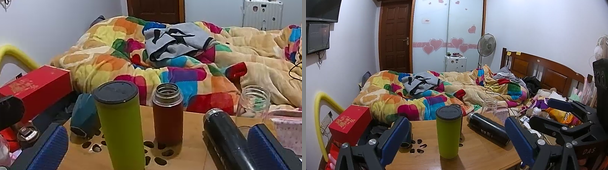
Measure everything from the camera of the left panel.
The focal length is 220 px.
The true width of the brown flask near 168,114 is 57 mm.
Given the pink pouch near 296,131 and the brown flask near 168,114, the farther one from the lens is the pink pouch.
